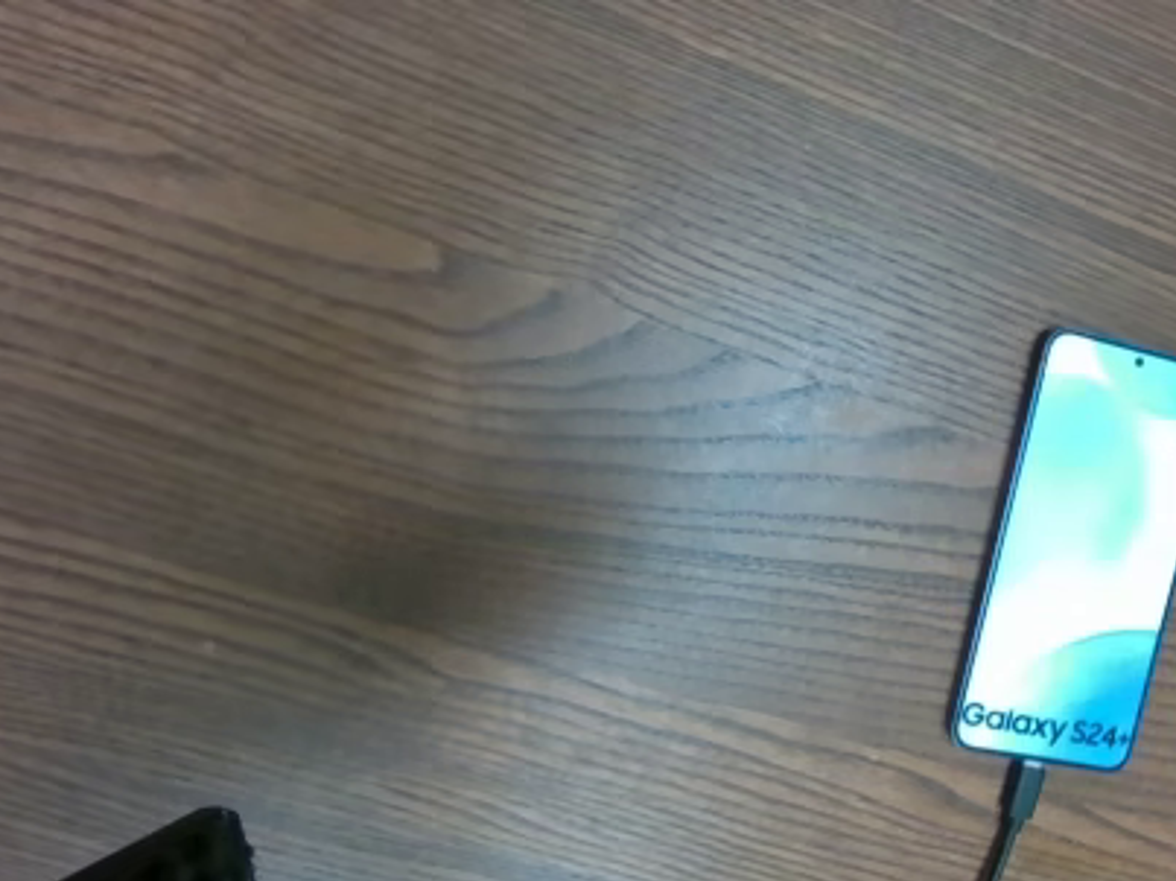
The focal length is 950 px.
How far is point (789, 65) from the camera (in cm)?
31.6
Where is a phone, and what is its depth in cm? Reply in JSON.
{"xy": [1116, 433], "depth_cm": 34.0}
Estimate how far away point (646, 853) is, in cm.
34.2
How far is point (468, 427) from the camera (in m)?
0.312
